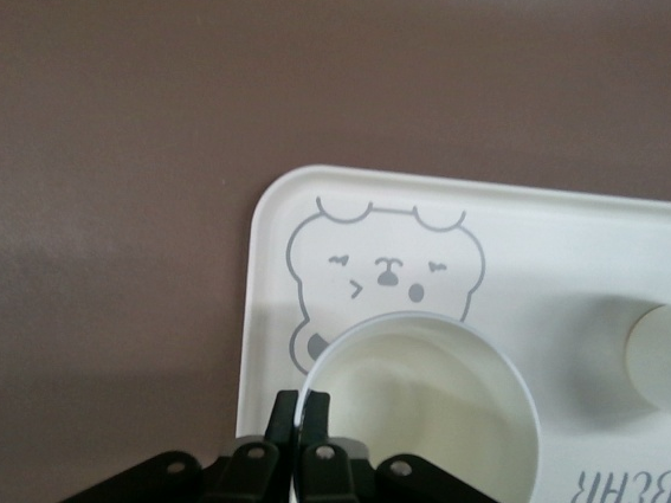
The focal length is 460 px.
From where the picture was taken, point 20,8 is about 21.7 centimetres away.
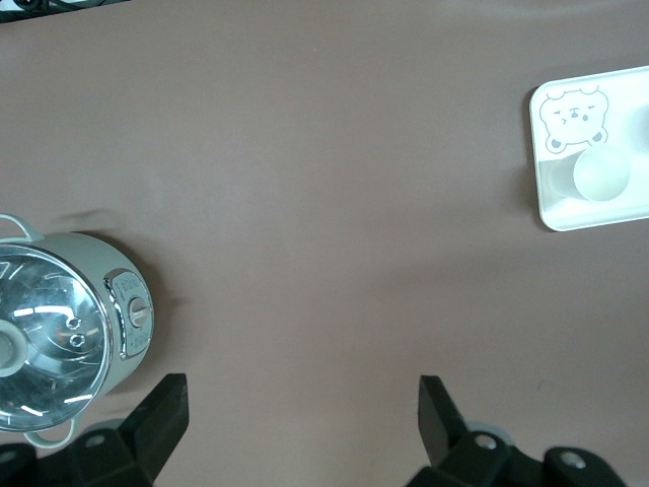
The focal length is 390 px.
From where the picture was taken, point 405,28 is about 57.2 centimetres away.
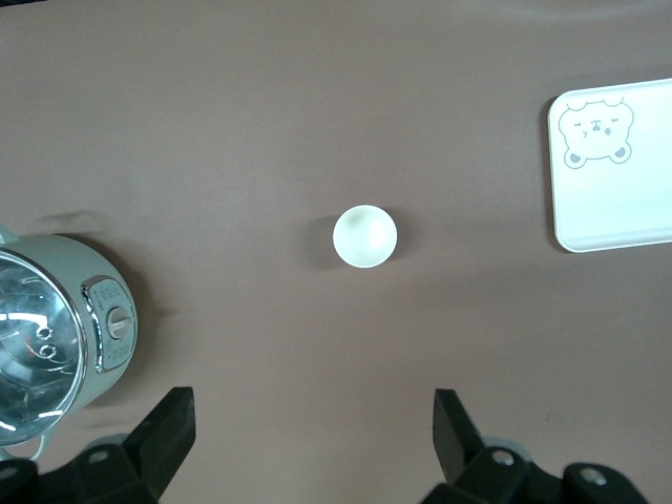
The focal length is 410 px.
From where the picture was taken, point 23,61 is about 56.2 centimetres away.
